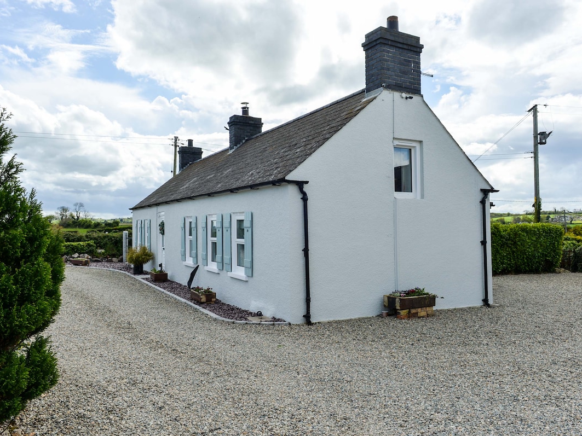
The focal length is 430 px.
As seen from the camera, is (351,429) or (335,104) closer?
(351,429)

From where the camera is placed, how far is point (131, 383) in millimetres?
5490

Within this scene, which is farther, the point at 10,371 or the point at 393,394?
the point at 393,394

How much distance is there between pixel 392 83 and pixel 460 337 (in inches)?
231

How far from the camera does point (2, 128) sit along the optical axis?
4048 mm

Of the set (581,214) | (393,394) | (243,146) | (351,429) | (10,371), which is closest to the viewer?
(10,371)

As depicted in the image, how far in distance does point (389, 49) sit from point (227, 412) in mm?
8670

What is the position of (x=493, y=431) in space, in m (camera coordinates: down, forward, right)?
(2.09, 4.18, 1.97)

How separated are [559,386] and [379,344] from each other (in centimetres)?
273

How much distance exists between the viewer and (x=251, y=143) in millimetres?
16128

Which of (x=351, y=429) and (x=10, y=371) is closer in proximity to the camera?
(x=10, y=371)

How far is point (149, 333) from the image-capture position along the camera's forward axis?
27.1 feet

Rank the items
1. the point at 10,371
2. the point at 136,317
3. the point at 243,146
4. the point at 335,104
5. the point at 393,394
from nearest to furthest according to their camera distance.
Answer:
1. the point at 10,371
2. the point at 393,394
3. the point at 136,317
4. the point at 335,104
5. the point at 243,146

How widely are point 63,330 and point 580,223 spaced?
34758mm

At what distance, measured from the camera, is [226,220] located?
37.0 ft

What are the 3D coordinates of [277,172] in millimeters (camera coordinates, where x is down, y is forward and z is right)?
(-1016, 9489, -301)

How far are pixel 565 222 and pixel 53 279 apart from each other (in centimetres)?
2699

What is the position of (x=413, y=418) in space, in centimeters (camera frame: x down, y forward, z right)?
(209, 448, 128)

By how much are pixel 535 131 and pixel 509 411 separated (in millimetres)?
21000

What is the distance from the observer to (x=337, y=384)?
5.44 metres

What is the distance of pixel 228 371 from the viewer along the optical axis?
19.6 feet

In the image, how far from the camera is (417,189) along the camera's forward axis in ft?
34.3

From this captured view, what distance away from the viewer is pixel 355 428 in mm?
4263
